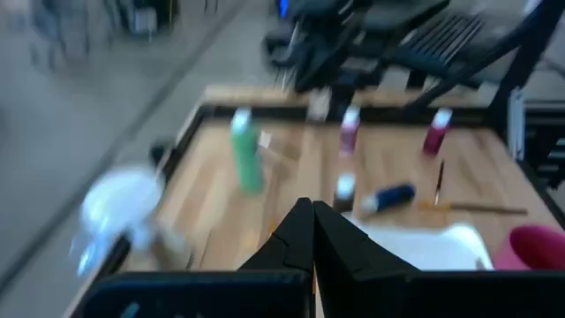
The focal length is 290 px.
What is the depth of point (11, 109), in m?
2.512
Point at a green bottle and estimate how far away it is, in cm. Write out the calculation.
Position in the image: (245, 159)
Edge pixels: (233, 152), (258, 150)
Size in pixels = sqrt((258 - 233)**2 + (152 - 150)**2) = 25 px
Physical size ~ 4.3 cm
Depth = focal length * physical size / size in pixels = 290 * 4.3 / 25 = 49.9 cm
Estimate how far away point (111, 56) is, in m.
3.289
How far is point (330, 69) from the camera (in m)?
0.413
